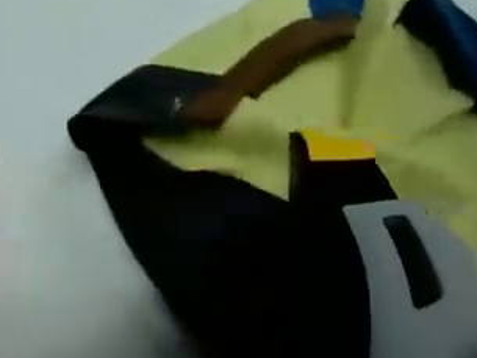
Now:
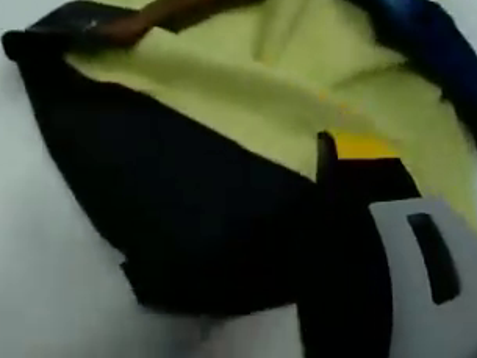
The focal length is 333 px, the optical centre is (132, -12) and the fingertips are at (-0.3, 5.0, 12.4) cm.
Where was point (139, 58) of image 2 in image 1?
[227, 134]
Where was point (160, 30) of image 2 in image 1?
[247, 99]
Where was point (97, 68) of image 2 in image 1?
[181, 150]
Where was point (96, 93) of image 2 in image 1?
[184, 183]
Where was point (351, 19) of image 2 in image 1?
[424, 63]
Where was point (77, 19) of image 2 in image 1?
[159, 98]
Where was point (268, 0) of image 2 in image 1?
[348, 48]
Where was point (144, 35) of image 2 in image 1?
[233, 109]
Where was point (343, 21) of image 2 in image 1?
[417, 66]
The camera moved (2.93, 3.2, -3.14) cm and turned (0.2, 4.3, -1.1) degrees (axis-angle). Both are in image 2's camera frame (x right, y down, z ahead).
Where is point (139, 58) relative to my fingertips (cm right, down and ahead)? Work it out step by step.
In image 1: (227, 134)
Lens distortion: too large to triangulate
Estimated depth ≈ 18.4 cm
Right of the camera = (x − centre x) × depth / focal length = (139 − 132) × 18.4 / 333 = 0.4 cm
Down from the camera = (y − centre y) × depth / focal length = (58 − (-12)) × 18.4 / 333 = 3.9 cm
From the fingertips = (right, down, depth) − fingertips = (0.4, 3.9, 18.4) − (-0.3, 5.0, 12.4) = (0.7, -1.1, 6.0) cm
Would closing now pinch that exact spot? no
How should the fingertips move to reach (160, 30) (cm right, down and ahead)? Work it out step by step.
In image 1: (247, 99)
Lens distortion: too large to triangulate
Estimated depth ≈ 19.2 cm
Right of the camera = (x − centre x) × depth / focal length = (160 − 132) × 19.2 / 333 = 1.6 cm
Down from the camera = (y − centre y) × depth / focal length = (30 − (-12)) × 19.2 / 333 = 2.4 cm
From the fingertips = (right, down, depth) − fingertips = (1.6, 2.4, 19.2) − (-0.3, 5.0, 12.4) = (1.9, -2.6, 6.8) cm
Would closing now pinch that exact spot? no
